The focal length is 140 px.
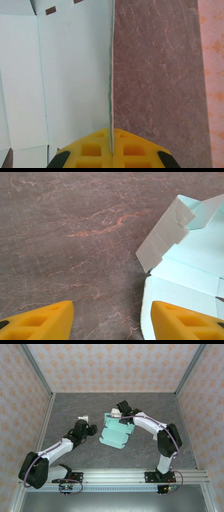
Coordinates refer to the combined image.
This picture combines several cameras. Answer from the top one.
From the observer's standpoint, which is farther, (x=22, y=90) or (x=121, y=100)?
(x=121, y=100)

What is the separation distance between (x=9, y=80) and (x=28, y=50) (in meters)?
0.038

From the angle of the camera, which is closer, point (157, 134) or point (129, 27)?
point (129, 27)

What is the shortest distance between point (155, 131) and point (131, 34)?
0.656 feet

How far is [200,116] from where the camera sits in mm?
394

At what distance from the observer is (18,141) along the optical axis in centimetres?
16.2

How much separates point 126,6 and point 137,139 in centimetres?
21.0

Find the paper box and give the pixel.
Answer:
[75, 76]

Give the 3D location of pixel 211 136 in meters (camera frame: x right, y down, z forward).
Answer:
(0.333, 0.174, 0.465)

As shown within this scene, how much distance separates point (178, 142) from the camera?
13.78 inches

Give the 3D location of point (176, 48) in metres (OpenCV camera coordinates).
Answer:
(0.137, -0.075, 0.299)

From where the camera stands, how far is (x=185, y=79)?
1.088ft

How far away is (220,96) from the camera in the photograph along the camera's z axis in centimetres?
39.3

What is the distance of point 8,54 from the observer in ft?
0.482

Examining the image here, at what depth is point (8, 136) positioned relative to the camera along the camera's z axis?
157mm

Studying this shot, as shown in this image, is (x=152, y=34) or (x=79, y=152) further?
(x=152, y=34)

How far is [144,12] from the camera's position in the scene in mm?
240

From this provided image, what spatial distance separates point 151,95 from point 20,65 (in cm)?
22.0
